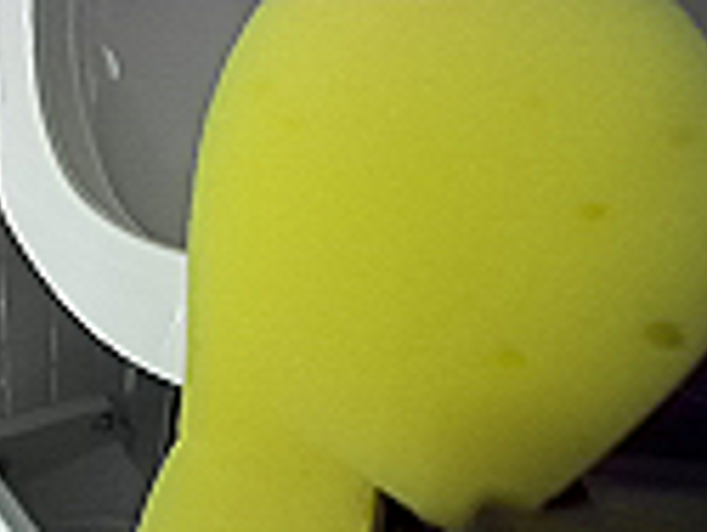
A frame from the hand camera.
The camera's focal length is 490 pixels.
In the comparison between the spot at (104, 449) and the spot at (2, 415), the closer to the camera is the spot at (2, 415).
Relative to the camera, the spot at (48, 483) sits at a depth of 91.1 centimeters.
The photo places the spot at (121, 415) at a depth of 105.6 centimeters.
The spot at (110, 393) appears at a camera distance of 101.8 centimeters.
The spot at (82, 382) lies at roughly 94.5 centimeters from the camera.
The distance from the spot at (82, 382) to the spot at (104, 449) is 17.2 centimeters.
The 3D distance between the spot at (110, 393) and the spot at (2, 415) comes to 20.5 centimeters.
Looking through the camera, the spot at (110, 359) is about 97.5 centimeters away.
